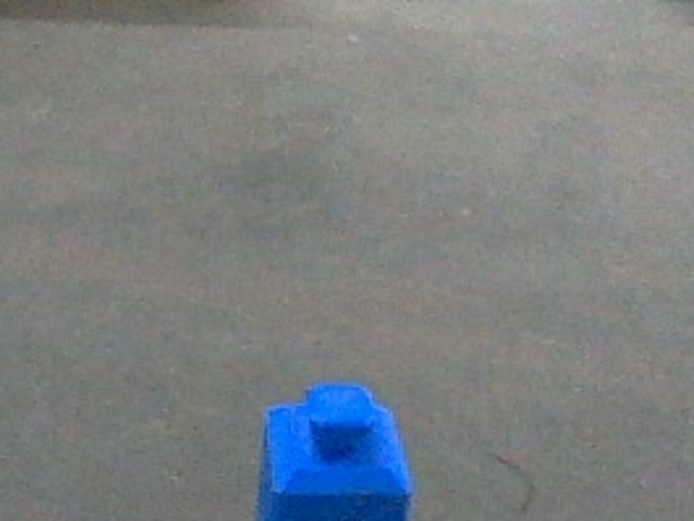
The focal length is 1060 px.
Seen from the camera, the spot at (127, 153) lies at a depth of 764 mm.
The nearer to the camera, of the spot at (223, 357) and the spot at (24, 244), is the spot at (223, 357).
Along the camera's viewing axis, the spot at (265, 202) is 703 mm out.
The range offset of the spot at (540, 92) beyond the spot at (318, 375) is 443 mm.
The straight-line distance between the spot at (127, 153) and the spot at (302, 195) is 140 mm.
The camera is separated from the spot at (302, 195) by 722 mm.
